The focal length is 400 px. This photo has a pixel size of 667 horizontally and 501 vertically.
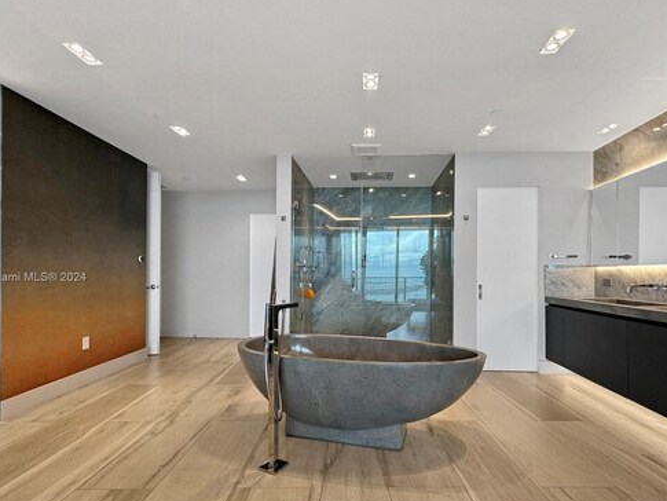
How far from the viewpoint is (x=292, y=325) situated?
485cm

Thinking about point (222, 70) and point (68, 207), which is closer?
point (222, 70)

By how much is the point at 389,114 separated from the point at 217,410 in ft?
9.16

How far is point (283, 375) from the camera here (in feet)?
7.37

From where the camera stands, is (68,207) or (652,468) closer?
(652,468)

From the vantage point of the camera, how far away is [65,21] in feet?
7.60

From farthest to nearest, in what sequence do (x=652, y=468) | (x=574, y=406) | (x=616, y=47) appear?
(x=574, y=406) > (x=616, y=47) > (x=652, y=468)

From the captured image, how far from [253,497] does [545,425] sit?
205cm

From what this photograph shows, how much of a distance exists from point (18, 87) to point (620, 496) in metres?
4.55

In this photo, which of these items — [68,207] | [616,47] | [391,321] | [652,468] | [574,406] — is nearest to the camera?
[652,468]

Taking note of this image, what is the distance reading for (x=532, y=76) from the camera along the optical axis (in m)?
2.77

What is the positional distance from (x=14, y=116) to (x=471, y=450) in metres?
3.98

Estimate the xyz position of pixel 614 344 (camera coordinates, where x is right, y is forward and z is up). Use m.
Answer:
(2.02, 2.77, -0.68)

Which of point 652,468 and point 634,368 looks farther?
point 634,368

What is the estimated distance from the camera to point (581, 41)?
237cm

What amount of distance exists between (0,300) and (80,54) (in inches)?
71.6

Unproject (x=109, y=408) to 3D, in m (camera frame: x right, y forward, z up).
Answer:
(-1.74, 3.15, -1.24)

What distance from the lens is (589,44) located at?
7.87 feet

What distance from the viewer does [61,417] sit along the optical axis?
2.95 metres

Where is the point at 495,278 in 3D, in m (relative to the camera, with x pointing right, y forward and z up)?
(1.80, 4.37, -0.32)

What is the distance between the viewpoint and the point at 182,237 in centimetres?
675

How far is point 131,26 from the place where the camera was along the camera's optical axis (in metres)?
2.35

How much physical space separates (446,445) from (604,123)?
3150 millimetres
